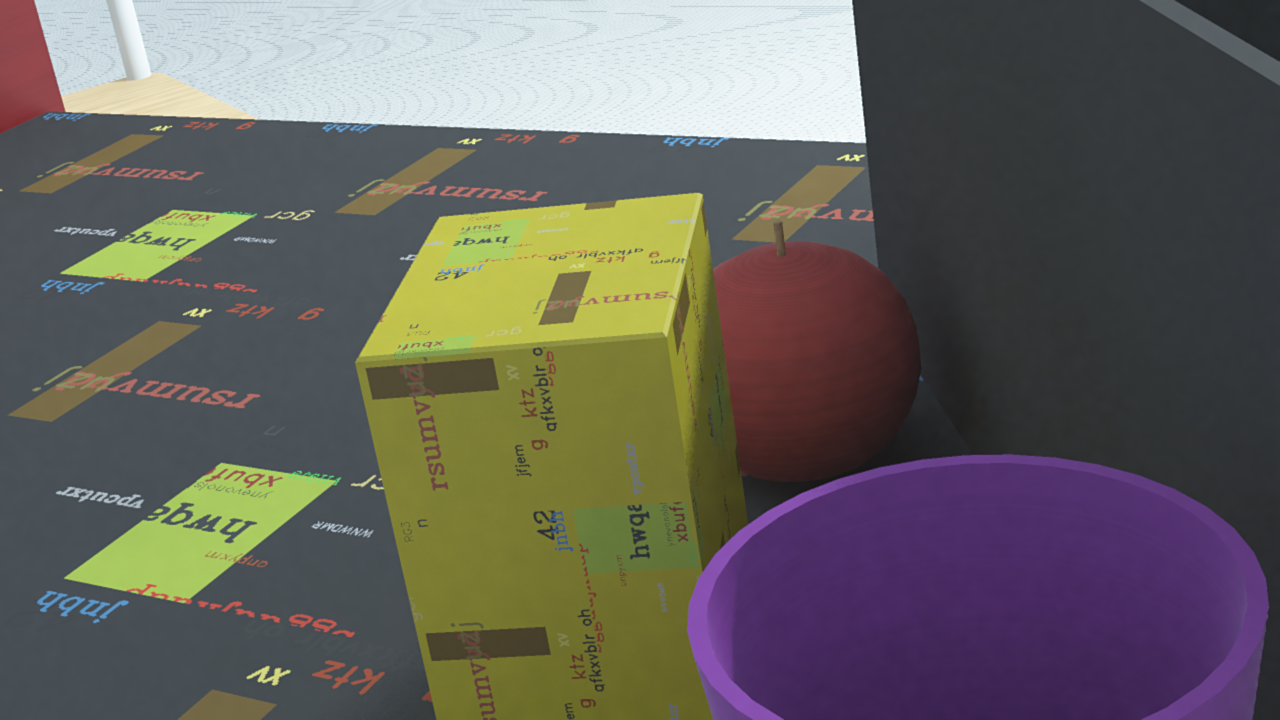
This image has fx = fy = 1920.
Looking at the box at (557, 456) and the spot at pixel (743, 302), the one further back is the spot at pixel (743, 302).
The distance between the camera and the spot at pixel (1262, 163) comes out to 317 millimeters.
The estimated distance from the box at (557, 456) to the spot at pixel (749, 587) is 73 millimeters.
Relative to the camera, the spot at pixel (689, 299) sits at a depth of 402 millimeters.
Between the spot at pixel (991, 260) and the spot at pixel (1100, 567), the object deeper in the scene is the spot at pixel (991, 260).
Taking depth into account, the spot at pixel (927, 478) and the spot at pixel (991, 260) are 175 millimeters apart.
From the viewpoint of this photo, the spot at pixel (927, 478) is 335 millimeters away.
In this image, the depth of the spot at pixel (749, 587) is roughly 321 millimeters.
